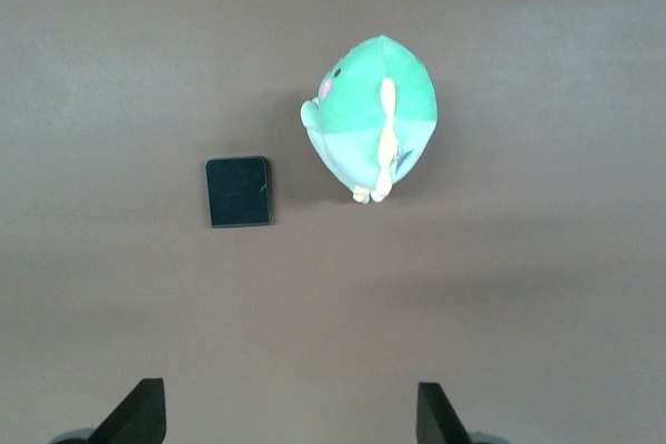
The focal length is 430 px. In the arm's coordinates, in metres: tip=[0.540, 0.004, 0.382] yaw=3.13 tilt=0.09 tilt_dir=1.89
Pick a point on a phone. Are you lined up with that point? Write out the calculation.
Phone: at (236, 192)
Where the gripper would land: (303, 223)
Error right in the picture ≈ -0.079 m
Error up in the picture ≈ 0.041 m
Picture right, in the arm's axes = (cos(yaw), sin(yaw)) = (cos(3.13), sin(3.13)) = (-1.000, 0.012)
Picture up, in the arm's axes = (-sin(yaw), cos(yaw)) = (-0.012, -1.000)
Move = error right × picture right + error up × picture up = -0.079 × (-1.000, 0.012) + 0.041 × (-0.012, -1.000) = (0.079, -0.042) m
Goal = tip + move = (0.540, 0.004) + (0.079, -0.042) = (0.619, -0.038) m
Length of the move = √(0.079² + (-0.042)²) = 0.089 m
Lined up (within 0.02 m)? 0.089 ≥ 0.02, so no
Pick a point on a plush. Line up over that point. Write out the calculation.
Plush: at (374, 115)
Where the gripper would land: (303, 223)
Error right in the picture ≈ 0.061 m
Error up in the picture ≈ 0.116 m
Picture right, in the arm's axes = (cos(yaw), sin(yaw)) = (cos(3.13), sin(3.13)) = (-1.000, 0.012)
Picture up, in the arm's axes = (-sin(yaw), cos(yaw)) = (-0.012, -1.000)
Move = error right × picture right + error up × picture up = 0.061 × (-1.000, 0.012) + 0.116 × (-0.012, -1.000) = (-0.062, -0.115) m
Goal = tip + move = (0.540, 0.004) + (-0.062, -0.115) = (0.478, -0.111) m
Length of the move = √((-0.062)² + (-0.115)²) = 0.131 m
Lined up before the move (within 0.02 m)? 0.131 ≥ 0.02, so no
